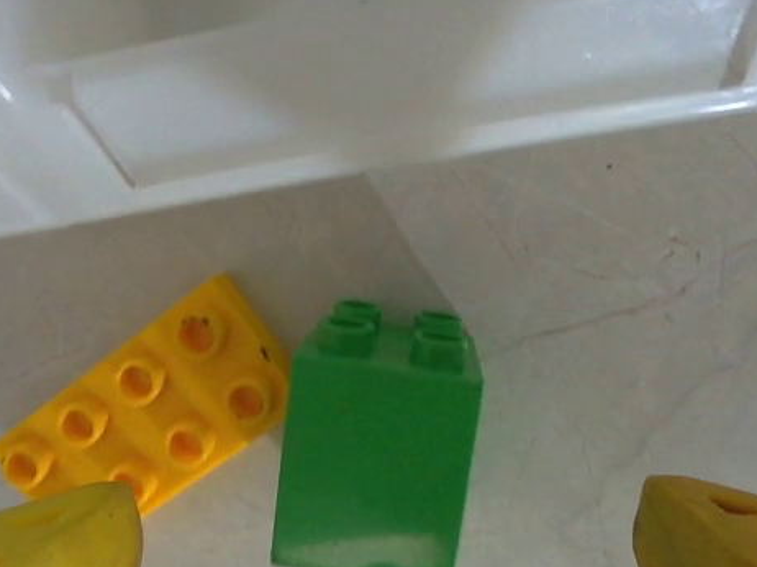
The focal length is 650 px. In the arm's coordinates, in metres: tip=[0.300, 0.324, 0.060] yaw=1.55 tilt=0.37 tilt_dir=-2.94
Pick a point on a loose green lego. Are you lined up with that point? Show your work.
Loose green lego: pixel (380, 451)
Spot straight below the gripper: (392, 477)
Error right in the image ≈ -0.002 m
Error up in the image ≈ 0.004 m
Image right, in the arm's axes = (cos(yaw), sin(yaw)) = (cos(1.55), sin(1.55)) = (0.021, 1.000)
Image up, in the arm's axes = (-sin(yaw), cos(yaw)) = (-1.000, 0.021)
Move = error right * image right + error up * image up = -0.002 * (0.021, 1.000) + 0.004 * (-1.000, 0.021) = (-0.004, -0.002) m
Goal = tip + move = (0.300, 0.324) + (-0.004, -0.002) = (0.296, 0.322) m
Length of the move = sqrt((-0.004)^2 + (-0.002)^2) = 0.004 m
Lined up (within 0.02 m)? 0.004 < 0.02, so yes
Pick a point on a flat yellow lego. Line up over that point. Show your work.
Flat yellow lego: pixel (146, 408)
Spot straight below the gripper: (392, 477)
Error right in the image ≈ -0.051 m
Error up in the image ≈ 0.004 m
Image right, in the arm's axes = (cos(yaw), sin(yaw)) = (cos(1.55), sin(1.55)) = (0.021, 1.000)
Image up, in the arm's axes = (-sin(yaw), cos(yaw)) = (-1.000, 0.021)
Move = error right * image right + error up * image up = -0.051 * (0.021, 1.000) + 0.004 * (-1.000, 0.021) = (-0.005, -0.051) m
Goal = tip + move = (0.300, 0.324) + (-0.005, -0.051) = (0.295, 0.273) m
Length of the move = sqrt((-0.005)^2 + (-0.051)^2) = 0.051 m
Lined up already (within 0.02 m)? 0.051 >= 0.02, so no
